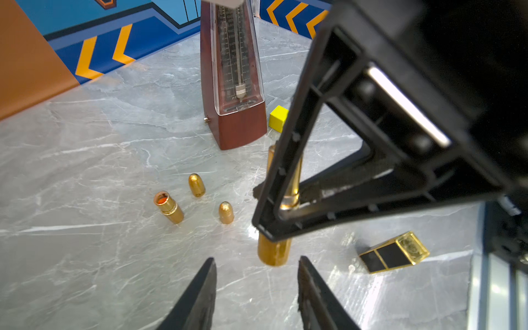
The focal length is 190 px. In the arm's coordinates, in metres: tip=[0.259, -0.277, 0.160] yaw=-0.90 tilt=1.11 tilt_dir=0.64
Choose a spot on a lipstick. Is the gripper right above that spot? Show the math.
Lipstick: at (274, 251)
Spot straight below the gripper: (258, 266)
Gap right in the picture ~ 0.008 m
Gap up in the picture ~ 0.005 m
Picture right, in the arm's axes = (cos(yaw), sin(yaw)) = (cos(-0.90), sin(-0.90)) = (0.622, -0.783)
Picture up, in the arm's axes = (-sin(yaw), cos(yaw)) = (0.783, 0.622)
Move = gap right * picture right + gap up * picture up = 0.008 * (0.622, -0.783) + 0.005 * (0.783, 0.622) = (0.009, -0.003) m
Goal = tip + move = (0.259, -0.277) + (0.009, -0.003) = (0.268, -0.280) m
Length of the move = sqrt(0.009**2 + (-0.003)**2) = 0.009 m
Lined up (within 0.02 m)? 0.009 < 0.02, so yes
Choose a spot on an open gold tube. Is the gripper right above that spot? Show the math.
Open gold tube: at (168, 207)
Spot straight below the gripper: (258, 266)
Gap right in the picture ~ -0.096 m
Gap up in the picture ~ 0.071 m
Picture right, in the arm's axes = (cos(yaw), sin(yaw)) = (cos(-0.90), sin(-0.90)) = (0.622, -0.783)
Picture up, in the arm's axes = (-sin(yaw), cos(yaw)) = (0.783, 0.622)
Move = gap right * picture right + gap up * picture up = -0.096 * (0.622, -0.783) + 0.071 * (0.783, 0.622) = (-0.004, 0.119) m
Goal = tip + move = (0.259, -0.277) + (-0.004, 0.119) = (0.255, -0.158) m
Length of the move = sqrt((-0.004)**2 + 0.119**2) = 0.119 m
Lined up (within 0.02 m)? 0.119 >= 0.02, so no
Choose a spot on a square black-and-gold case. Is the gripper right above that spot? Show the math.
Square black-and-gold case: at (394, 252)
Spot straight below the gripper: (258, 266)
Gap right in the picture ~ 0.140 m
Gap up in the picture ~ 0.024 m
Picture right, in the arm's axes = (cos(yaw), sin(yaw)) = (cos(-0.90), sin(-0.90)) = (0.622, -0.783)
Picture up, in the arm's axes = (-sin(yaw), cos(yaw)) = (0.783, 0.622)
Move = gap right * picture right + gap up * picture up = 0.140 * (0.622, -0.783) + 0.024 * (0.783, 0.622) = (0.106, -0.095) m
Goal = tip + move = (0.259, -0.277) + (0.106, -0.095) = (0.365, -0.372) m
Length of the move = sqrt(0.106**2 + (-0.095)**2) = 0.142 m
Lined up (within 0.02 m)? 0.142 >= 0.02, so no
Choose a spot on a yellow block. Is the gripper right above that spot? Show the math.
Yellow block: at (278, 118)
Spot straight below the gripper: (258, 266)
Gap right in the picture ~ 0.043 m
Gap up in the picture ~ 0.233 m
Picture right, in the arm's axes = (cos(yaw), sin(yaw)) = (cos(-0.90), sin(-0.90)) = (0.622, -0.783)
Picture up, in the arm's axes = (-sin(yaw), cos(yaw)) = (0.783, 0.622)
Move = gap right * picture right + gap up * picture up = 0.043 * (0.622, -0.783) + 0.233 * (0.783, 0.622) = (0.209, 0.111) m
Goal = tip + move = (0.259, -0.277) + (0.209, 0.111) = (0.468, -0.166) m
Length of the move = sqrt(0.209**2 + 0.111**2) = 0.237 m
Lined up (within 0.02 m)? 0.237 >= 0.02, so no
